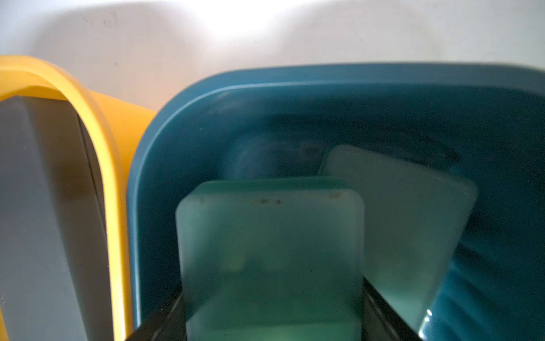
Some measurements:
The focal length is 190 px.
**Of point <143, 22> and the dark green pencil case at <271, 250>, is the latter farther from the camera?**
No

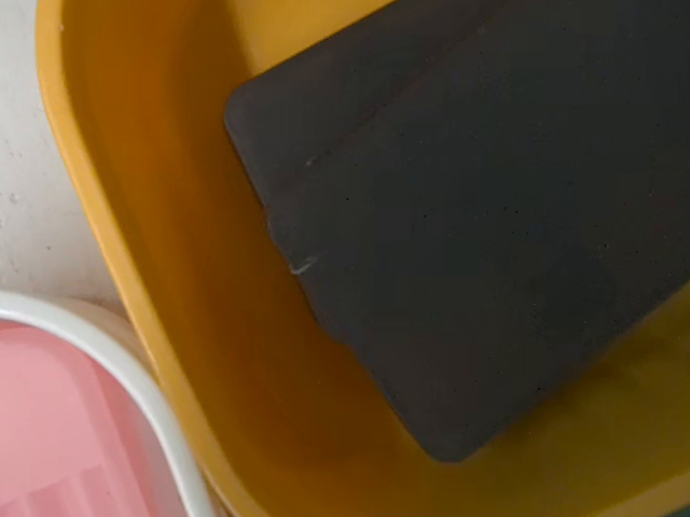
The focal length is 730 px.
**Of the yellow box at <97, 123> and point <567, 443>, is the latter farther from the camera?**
Yes

